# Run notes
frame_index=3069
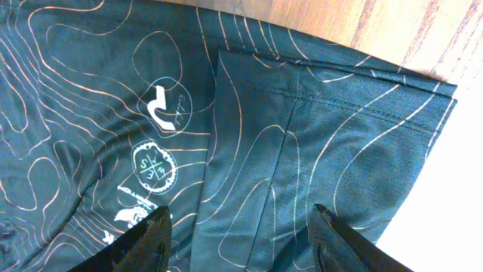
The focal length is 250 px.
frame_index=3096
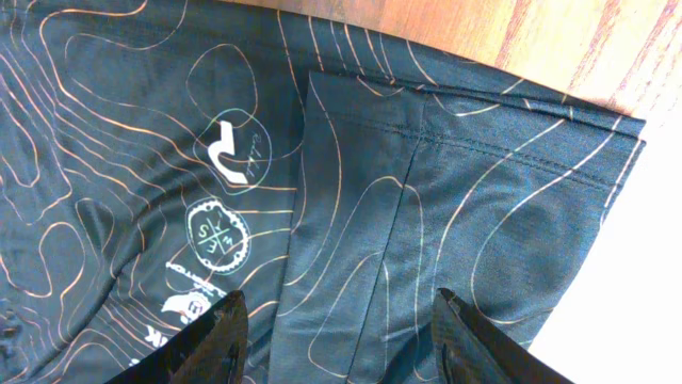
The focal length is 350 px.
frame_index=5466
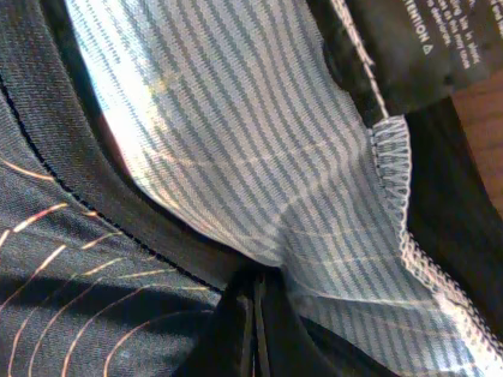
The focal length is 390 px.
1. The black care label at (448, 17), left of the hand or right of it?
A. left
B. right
B
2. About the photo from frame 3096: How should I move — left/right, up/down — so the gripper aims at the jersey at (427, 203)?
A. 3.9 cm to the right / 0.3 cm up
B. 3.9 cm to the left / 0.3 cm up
A
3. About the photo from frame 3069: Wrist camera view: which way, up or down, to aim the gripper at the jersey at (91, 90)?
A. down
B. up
B
